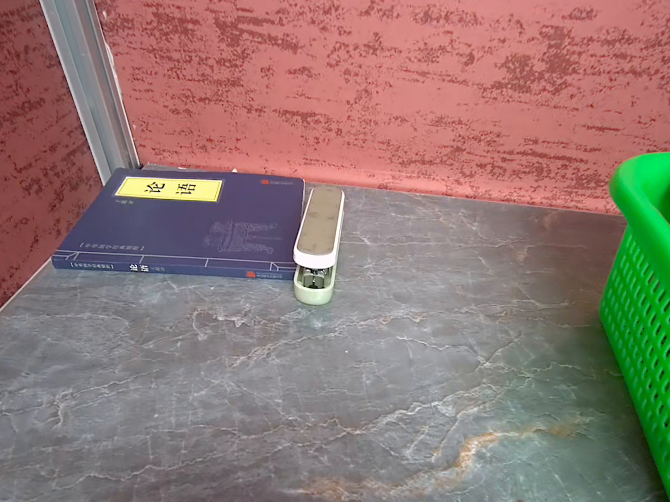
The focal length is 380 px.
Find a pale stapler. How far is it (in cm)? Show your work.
Location: (317, 236)
Edge pixels: (295, 242), (338, 247)
Apparent span = sqrt((338 - 295)**2 + (247 - 242)**2) = 43 px
Real span ~ 3.0 cm
Distance from the camera = focal length * real span / apparent span = 380 * 3.0 / 43 = 26.5 cm
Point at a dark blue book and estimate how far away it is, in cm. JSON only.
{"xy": [186, 225], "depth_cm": 32.5}
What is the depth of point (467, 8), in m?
0.335
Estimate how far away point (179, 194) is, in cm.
35.5
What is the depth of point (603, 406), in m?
0.233
